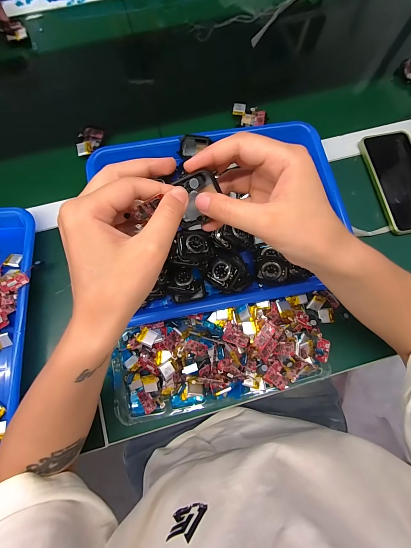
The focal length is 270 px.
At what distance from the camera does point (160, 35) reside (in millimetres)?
882

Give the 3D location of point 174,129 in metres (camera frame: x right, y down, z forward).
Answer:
(-0.123, -0.577, 1.071)

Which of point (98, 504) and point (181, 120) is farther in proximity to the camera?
point (181, 120)

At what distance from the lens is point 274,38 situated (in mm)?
1490

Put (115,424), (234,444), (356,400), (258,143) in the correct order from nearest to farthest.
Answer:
(258,143), (115,424), (234,444), (356,400)

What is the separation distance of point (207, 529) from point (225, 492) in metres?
0.034

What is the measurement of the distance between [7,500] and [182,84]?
1.169 m

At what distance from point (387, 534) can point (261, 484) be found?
0.313ft

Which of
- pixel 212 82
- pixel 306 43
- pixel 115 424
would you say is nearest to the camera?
pixel 115 424

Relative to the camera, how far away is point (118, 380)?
1.066 feet

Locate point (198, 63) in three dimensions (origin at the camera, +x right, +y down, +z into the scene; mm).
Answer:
(-25, -751, 954)

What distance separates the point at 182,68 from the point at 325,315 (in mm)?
1021

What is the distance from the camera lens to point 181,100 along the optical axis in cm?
101.4

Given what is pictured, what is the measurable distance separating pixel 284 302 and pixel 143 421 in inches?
8.71

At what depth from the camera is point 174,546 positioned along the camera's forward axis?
0.649 ft

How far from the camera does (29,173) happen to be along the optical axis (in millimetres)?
722

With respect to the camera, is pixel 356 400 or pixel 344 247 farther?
pixel 356 400

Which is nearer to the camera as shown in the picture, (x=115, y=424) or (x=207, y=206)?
(x=207, y=206)

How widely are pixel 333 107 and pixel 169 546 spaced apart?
3.247ft

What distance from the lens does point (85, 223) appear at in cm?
15.4

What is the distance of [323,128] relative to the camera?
74.4 cm

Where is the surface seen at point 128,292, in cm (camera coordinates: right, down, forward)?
(-4.8, 1.1, 16.6)

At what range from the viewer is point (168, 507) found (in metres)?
0.234
